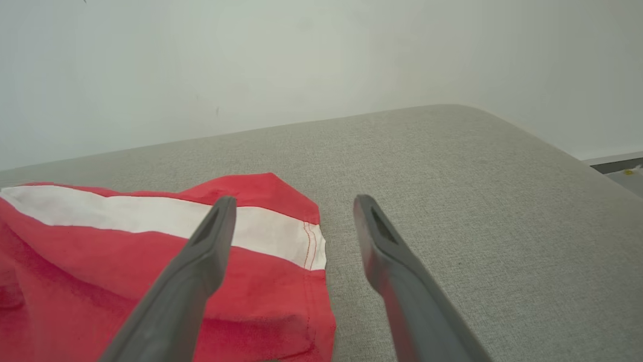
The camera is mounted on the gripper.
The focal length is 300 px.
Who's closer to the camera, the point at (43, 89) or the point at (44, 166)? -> point at (44, 166)
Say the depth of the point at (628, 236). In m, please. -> 0.241
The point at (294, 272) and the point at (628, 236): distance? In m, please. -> 0.273
